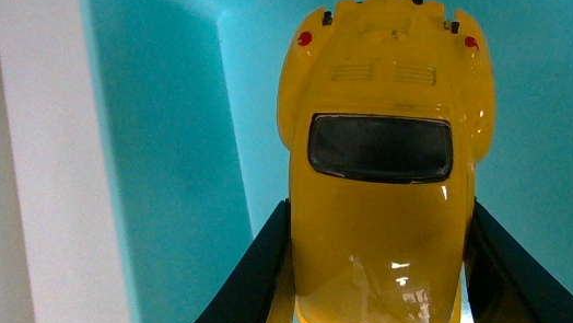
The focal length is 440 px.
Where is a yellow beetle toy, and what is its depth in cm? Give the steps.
Position in the image: (381, 175)
Endpoints: (290, 172), (474, 172)
Apparent size = 474 − 290 = 184 px
Real size ≈ 3.4 cm
Depth = focal length × real size ÷ apparent size = 440 × 3.4 ÷ 184 = 8.1 cm
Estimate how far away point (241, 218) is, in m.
0.251
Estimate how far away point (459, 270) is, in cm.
8.2
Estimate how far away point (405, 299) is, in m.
0.081
